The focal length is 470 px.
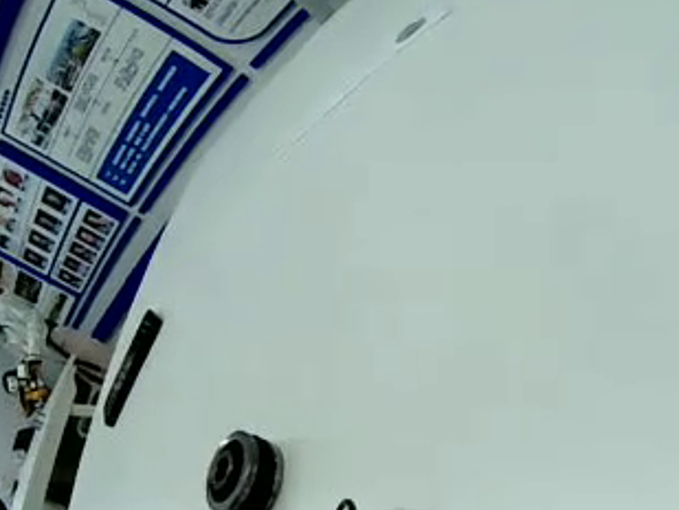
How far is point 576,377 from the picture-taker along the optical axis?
0.380 feet

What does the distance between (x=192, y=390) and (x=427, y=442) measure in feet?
0.819

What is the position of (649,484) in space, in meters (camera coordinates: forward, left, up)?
(0.082, -0.074, -0.050)

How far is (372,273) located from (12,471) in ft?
13.729

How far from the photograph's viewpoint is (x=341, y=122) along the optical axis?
415mm

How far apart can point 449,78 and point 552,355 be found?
226 millimetres

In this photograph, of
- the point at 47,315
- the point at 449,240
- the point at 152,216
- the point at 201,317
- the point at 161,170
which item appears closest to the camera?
the point at 449,240

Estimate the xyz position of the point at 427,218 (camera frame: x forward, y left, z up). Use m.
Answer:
(0.220, -0.041, 0.018)

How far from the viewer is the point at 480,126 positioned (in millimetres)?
232

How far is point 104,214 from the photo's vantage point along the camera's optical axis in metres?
2.781

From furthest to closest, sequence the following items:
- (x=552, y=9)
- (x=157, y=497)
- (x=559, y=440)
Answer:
(x=157, y=497)
(x=552, y=9)
(x=559, y=440)

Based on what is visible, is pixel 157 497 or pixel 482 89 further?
pixel 157 497

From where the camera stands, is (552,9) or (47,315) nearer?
(552,9)

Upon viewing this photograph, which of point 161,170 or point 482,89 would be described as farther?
point 161,170

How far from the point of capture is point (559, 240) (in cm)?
14.9

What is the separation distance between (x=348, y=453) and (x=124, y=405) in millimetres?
455

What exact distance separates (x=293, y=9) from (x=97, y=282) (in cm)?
240.9

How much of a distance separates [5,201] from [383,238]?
336.3cm

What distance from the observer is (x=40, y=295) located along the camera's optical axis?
3266 millimetres

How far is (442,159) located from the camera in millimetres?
240

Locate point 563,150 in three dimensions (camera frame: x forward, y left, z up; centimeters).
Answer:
(17.2, -9.0, 4.6)

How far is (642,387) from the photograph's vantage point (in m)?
0.098

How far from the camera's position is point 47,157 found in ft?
8.034
